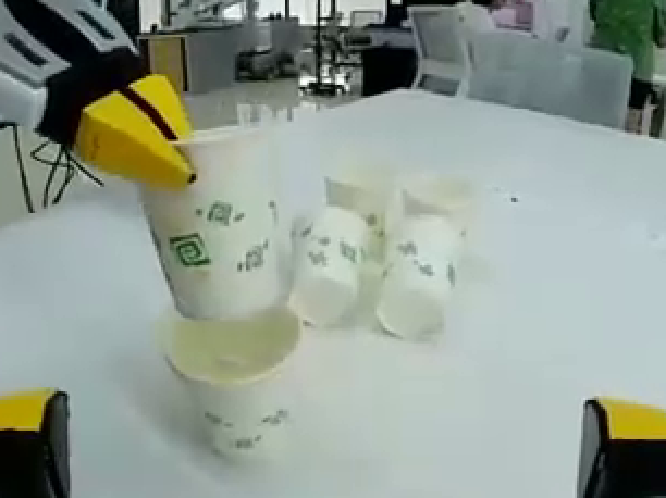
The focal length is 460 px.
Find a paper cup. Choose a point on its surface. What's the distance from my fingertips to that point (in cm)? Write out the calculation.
Where the fingertips would meet: pixel (359, 369), depth ≈ 12.8 cm
Paper cup: pixel (331, 251), depth ≈ 36.3 cm
Forward = object depth - fingertip depth = 36.3 - 12.8 = 23.5 cm
Right of the fingertips ≈ -0.3 cm
Down from the fingertips ≈ -0.1 cm
Distance = √(forward² + right² + down²) = √(23.5² + (-0.3)² + (-0.1)²) = 23.5 cm
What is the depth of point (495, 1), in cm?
225.7
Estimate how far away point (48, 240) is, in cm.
49.1
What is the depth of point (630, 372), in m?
0.280
